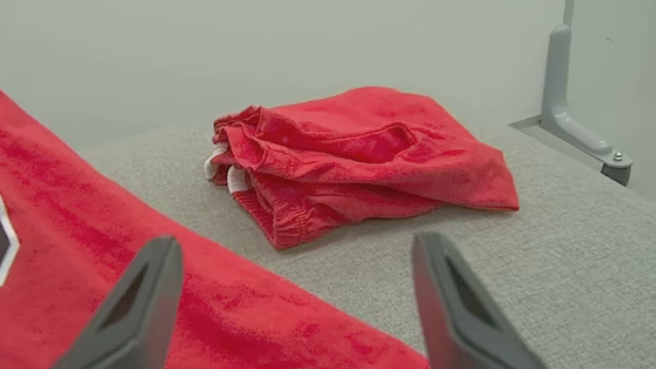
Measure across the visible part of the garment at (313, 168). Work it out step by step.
True size ≈ 15.6 cm
Opposite edges: (222, 184), (479, 142)
Size in the image = √((479 − 222)² + (184 − 142)²) = 260 px
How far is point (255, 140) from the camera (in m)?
0.306
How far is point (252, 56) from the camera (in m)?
0.860
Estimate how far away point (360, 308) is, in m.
0.284
